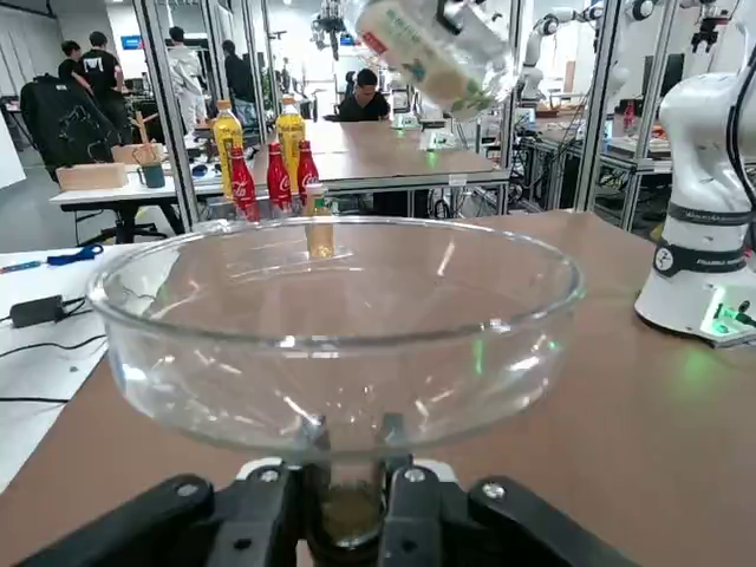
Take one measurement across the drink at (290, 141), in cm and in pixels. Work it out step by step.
True size: about 24.2 cm
Endpoints: (290, 96), (290, 193)
Size in the image = 193 - 96 = 97 px
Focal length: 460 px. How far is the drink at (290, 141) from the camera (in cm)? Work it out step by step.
Distance = focal length * true size / size in the image = 460 * 24.2 / 97 = 114.8 cm
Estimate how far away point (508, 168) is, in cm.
232.0
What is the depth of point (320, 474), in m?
0.12
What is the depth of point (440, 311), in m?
0.18
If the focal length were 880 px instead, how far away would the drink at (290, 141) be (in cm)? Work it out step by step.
Distance = focal length * true size / size in the image = 880 * 24.2 / 97 = 219.5 cm
